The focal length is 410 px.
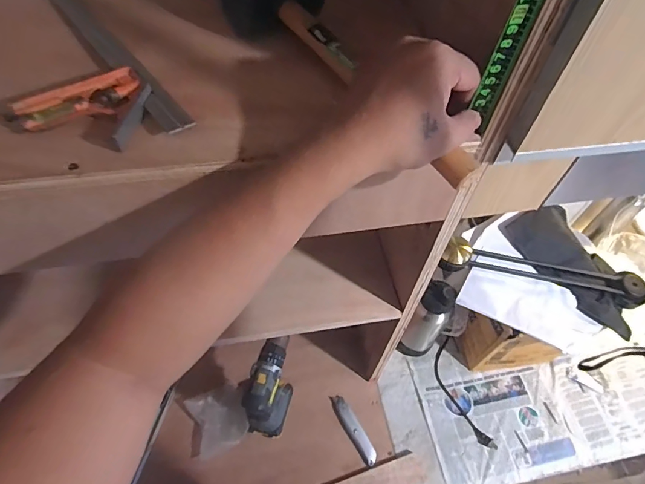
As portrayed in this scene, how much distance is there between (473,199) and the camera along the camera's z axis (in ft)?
1.402

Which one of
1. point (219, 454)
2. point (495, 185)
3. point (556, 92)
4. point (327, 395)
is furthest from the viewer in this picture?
point (327, 395)

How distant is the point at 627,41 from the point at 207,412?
0.901 meters

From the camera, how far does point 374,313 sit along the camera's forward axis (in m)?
0.649

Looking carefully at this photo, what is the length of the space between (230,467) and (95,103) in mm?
730

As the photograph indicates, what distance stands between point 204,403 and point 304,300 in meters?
0.414

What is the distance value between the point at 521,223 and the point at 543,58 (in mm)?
630

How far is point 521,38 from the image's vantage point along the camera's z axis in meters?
0.291

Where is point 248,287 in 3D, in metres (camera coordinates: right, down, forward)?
(-0.059, 0.037, 0.325)

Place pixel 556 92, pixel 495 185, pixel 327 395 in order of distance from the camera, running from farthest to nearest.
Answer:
pixel 327 395 → pixel 495 185 → pixel 556 92

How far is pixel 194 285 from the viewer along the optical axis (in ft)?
0.960

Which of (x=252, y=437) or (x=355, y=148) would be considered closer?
(x=355, y=148)

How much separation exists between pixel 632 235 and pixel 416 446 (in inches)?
31.80

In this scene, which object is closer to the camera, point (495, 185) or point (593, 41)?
point (593, 41)

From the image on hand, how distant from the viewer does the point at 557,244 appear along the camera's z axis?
83.4 cm

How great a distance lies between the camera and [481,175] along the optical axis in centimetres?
39.9

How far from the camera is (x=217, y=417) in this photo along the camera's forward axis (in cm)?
85.4

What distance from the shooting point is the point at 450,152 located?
313 millimetres

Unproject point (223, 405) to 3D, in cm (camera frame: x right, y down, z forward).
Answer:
(-21.1, 35.2, 86.2)

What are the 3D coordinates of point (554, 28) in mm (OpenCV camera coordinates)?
(161, -147, 287)

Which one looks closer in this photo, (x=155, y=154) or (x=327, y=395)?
(x=155, y=154)

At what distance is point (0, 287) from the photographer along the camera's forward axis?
0.615 m

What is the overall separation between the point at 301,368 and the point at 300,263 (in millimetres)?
369
